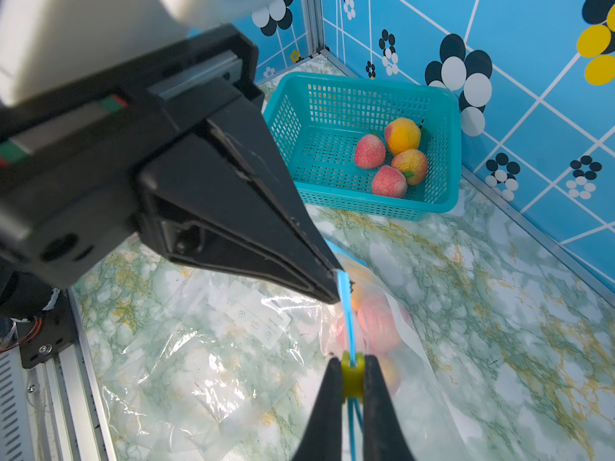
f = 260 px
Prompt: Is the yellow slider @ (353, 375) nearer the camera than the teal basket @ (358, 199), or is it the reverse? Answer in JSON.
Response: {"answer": "yellow slider"}

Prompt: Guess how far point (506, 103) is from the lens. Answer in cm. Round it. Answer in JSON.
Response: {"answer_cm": 38}

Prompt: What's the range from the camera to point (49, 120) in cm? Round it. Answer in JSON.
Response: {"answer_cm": 7}

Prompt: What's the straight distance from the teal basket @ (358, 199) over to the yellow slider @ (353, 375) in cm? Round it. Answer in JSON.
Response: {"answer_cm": 33}

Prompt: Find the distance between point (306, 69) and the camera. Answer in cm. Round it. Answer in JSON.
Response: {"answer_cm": 71}

